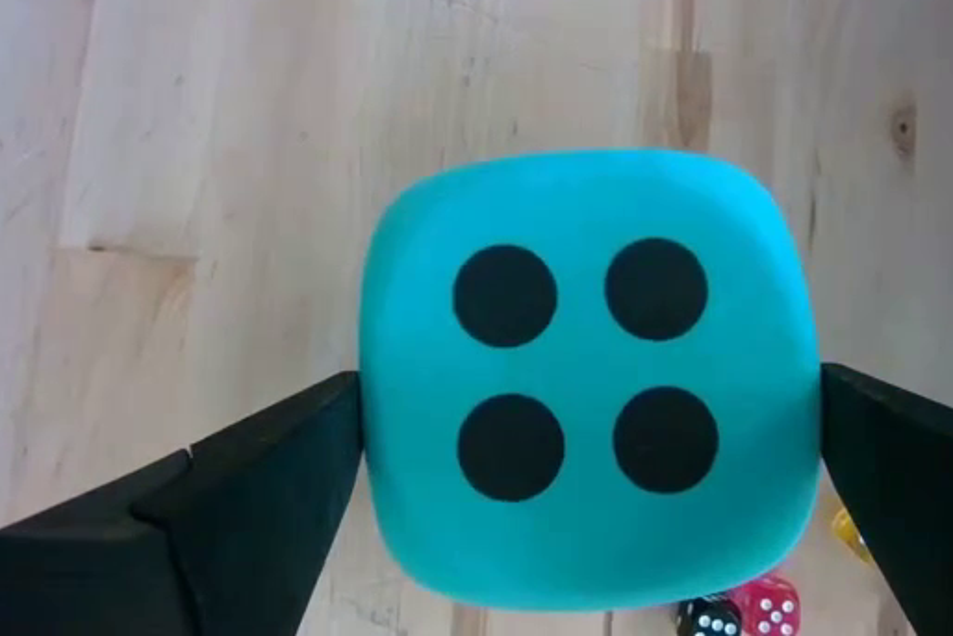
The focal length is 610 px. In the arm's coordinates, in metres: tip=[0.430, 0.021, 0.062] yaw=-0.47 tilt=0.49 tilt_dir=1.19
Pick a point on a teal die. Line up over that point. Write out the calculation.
Teal die: at (590, 381)
Going straight down, the gripper lands at: (605, 401)
Gap right in the image ≈ -0.003 m
Gap up in the image ≈ 0.004 m
Image right, in the arm's axes = (cos(yaw), sin(yaw)) = (cos(-0.47), sin(-0.47)) = (0.892, -0.453)
Image up, in the arm's axes = (-sin(yaw), cos(yaw)) = (0.453, 0.892)
Move = gap right × image right + gap up × image up = -0.003 × (0.892, -0.453) + 0.004 × (0.453, 0.892) = (-0.001, 0.005) m
Target = tip + move = (0.430, 0.021) + (-0.001, 0.005) = (0.429, 0.026) m
Length of the move = √((-0.001)² + 0.005²) = 0.005 m
Lined up before the move (within 0.02 m)? 0.005 < 0.02, so yes
